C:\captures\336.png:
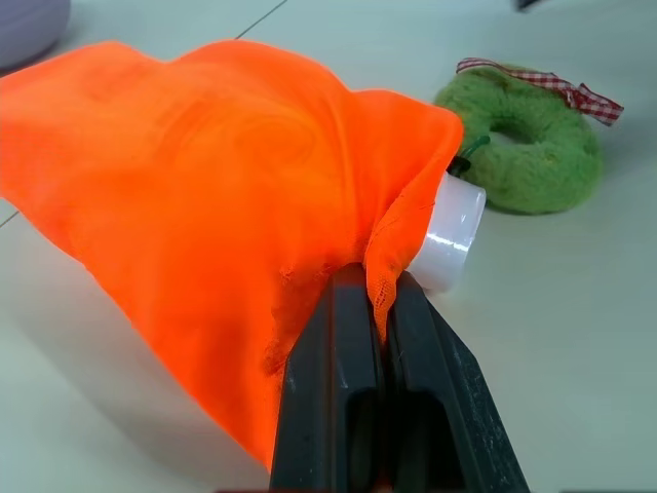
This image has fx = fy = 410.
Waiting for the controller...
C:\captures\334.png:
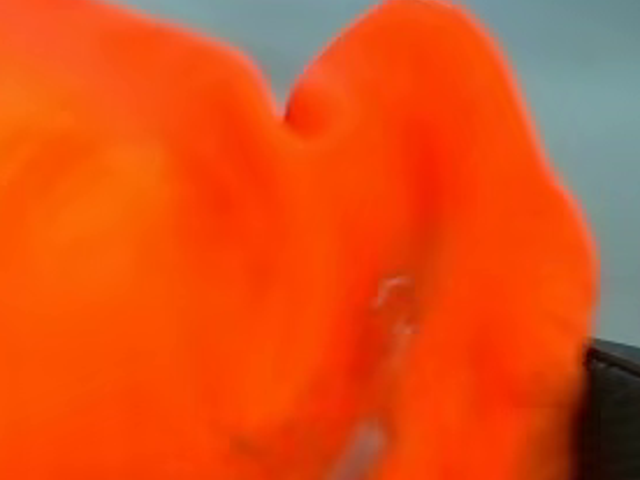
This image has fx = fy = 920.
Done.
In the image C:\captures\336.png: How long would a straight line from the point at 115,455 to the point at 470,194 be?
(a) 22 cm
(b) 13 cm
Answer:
(b)
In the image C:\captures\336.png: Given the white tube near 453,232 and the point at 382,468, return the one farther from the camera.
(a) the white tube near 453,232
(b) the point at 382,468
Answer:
(a)
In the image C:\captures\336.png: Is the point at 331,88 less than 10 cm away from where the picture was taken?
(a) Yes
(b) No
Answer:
(b)
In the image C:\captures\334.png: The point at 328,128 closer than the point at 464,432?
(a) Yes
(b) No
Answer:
(b)
